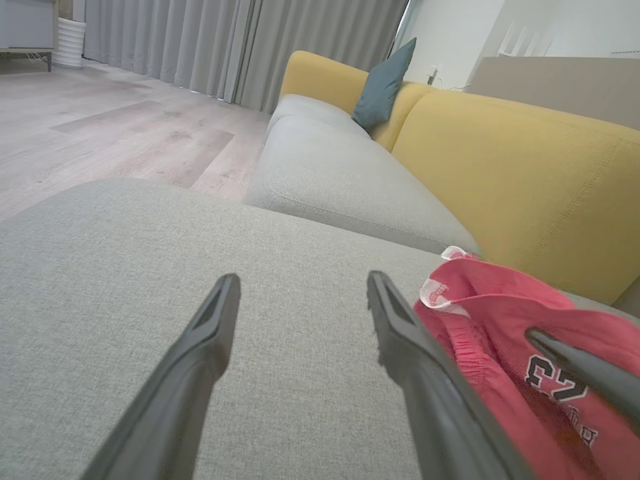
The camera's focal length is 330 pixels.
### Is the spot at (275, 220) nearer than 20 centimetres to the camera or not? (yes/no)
No.

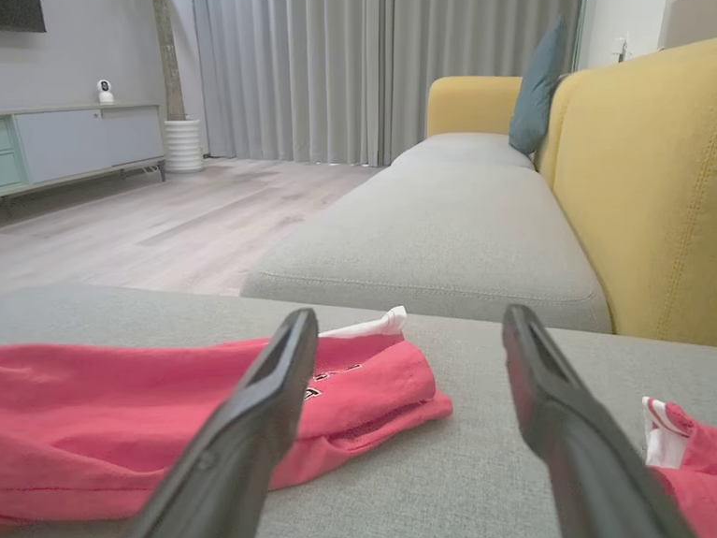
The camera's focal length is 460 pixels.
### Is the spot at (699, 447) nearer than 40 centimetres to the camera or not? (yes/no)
Yes.

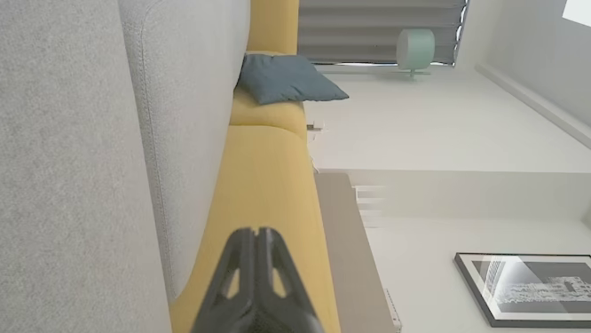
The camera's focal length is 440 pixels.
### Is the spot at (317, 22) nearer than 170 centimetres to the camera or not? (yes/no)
No.

